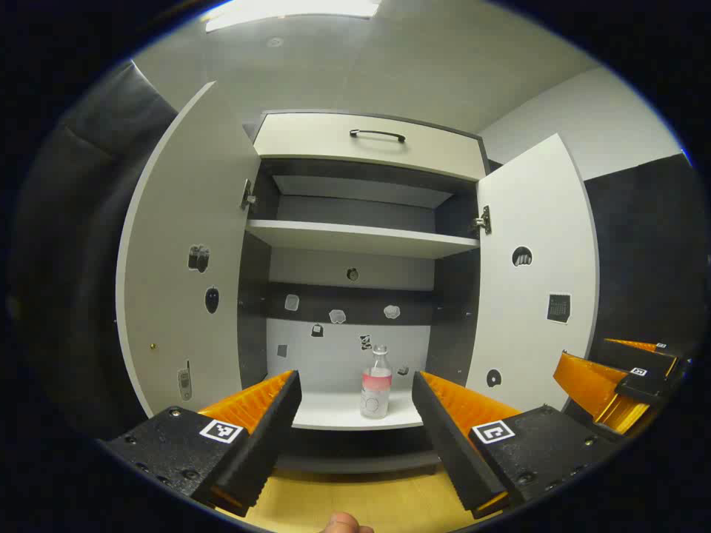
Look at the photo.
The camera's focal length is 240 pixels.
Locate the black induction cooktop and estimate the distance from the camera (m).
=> I can't see the black induction cooktop here.
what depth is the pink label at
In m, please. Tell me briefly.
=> Its depth is about 0.393 m.
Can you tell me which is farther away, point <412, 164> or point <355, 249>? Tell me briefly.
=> That would be point <355, 249>.
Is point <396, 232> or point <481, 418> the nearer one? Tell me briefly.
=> That would be point <481, 418>.
